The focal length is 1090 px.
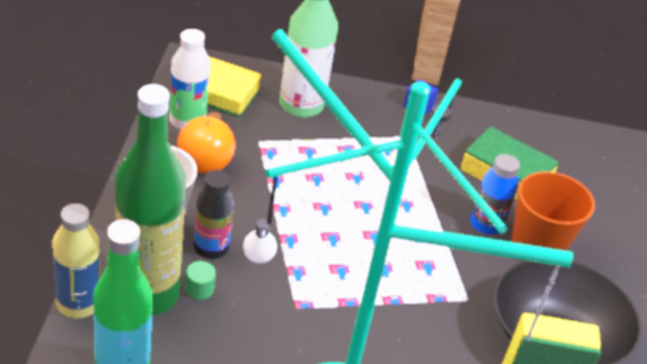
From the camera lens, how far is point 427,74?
2.81m

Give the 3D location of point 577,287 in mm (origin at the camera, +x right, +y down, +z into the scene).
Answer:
(300, 126, 1346)

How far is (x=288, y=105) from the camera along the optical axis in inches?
60.98

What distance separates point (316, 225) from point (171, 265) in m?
0.25

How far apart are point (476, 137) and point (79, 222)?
0.64m

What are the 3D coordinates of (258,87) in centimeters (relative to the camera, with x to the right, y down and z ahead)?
(-9.4, -13.7, 156.9)

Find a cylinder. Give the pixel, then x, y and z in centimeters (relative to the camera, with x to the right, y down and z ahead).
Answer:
(200, 280), at (-14.3, 11.4, 126.3)

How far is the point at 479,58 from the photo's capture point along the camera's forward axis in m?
2.94

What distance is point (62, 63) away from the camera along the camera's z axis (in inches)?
106.48

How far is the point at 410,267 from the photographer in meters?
1.37

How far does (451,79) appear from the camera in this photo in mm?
2859

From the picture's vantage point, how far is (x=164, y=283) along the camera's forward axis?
122.3cm

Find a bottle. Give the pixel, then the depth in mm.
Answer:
(497,193), 1380 mm

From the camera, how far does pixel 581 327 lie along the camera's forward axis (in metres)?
1.09

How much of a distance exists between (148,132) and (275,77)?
0.54 metres

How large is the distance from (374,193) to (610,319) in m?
0.33
